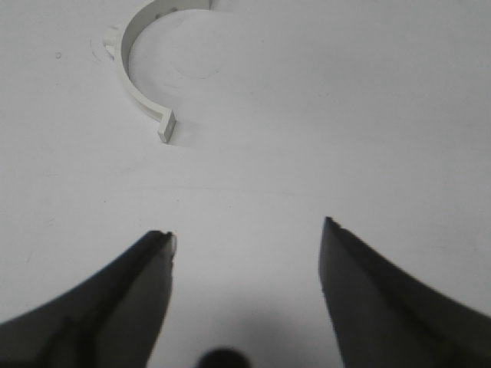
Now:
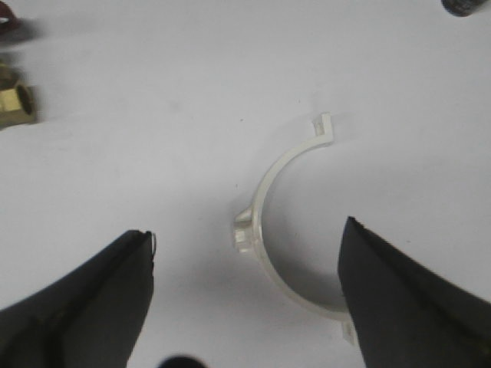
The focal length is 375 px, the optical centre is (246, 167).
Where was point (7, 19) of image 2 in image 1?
out of view
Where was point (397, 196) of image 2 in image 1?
out of view
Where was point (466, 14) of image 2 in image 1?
out of view
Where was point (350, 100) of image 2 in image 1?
out of view
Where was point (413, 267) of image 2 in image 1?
on the gripper
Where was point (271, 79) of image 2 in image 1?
out of view
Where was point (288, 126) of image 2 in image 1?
out of view
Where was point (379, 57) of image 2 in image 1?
out of view
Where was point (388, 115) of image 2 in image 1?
out of view
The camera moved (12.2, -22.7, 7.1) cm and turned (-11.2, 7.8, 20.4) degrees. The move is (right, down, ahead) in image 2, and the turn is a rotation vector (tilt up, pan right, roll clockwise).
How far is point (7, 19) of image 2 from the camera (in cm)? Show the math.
Match in image 1: out of view, so can't triangulate
Estimated depth ~ 23.4 cm
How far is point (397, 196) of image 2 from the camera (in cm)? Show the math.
Match in image 1: out of view, so can't triangulate
Estimated depth ~ 26.0 cm
